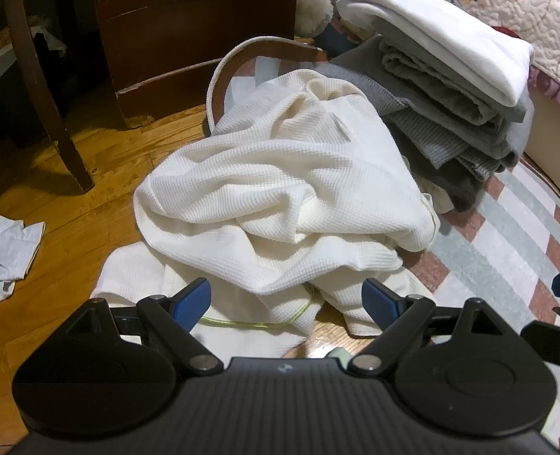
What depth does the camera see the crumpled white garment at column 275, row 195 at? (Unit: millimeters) I'd estimate 219 mm.
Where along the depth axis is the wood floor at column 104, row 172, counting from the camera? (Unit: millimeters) It's about 358 mm away.
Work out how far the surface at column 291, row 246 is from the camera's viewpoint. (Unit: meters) The depth is 0.220 m.
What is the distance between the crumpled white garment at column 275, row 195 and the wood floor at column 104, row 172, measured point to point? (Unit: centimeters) Roughly 30.2 cm in a straight line.
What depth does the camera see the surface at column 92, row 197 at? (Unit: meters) That's 0.330 m.
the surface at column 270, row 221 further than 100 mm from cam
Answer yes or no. yes
